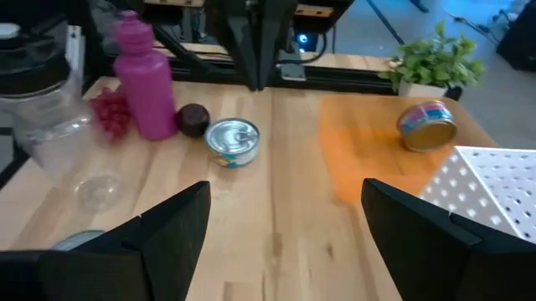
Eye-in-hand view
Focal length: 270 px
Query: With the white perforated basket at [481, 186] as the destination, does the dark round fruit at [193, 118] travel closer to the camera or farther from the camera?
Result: closer
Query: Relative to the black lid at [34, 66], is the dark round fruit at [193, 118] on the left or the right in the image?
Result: right
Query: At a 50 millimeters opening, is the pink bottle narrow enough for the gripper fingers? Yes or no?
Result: No.
